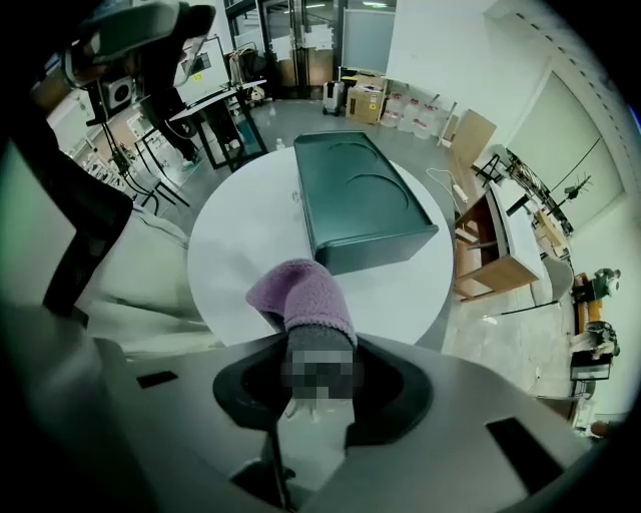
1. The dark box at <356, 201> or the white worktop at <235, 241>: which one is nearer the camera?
I'd say the dark box.
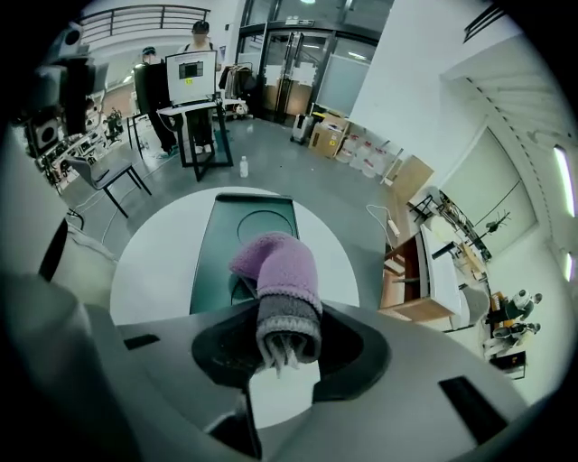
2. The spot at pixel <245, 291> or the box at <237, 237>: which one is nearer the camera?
I'd say the spot at pixel <245, 291>.
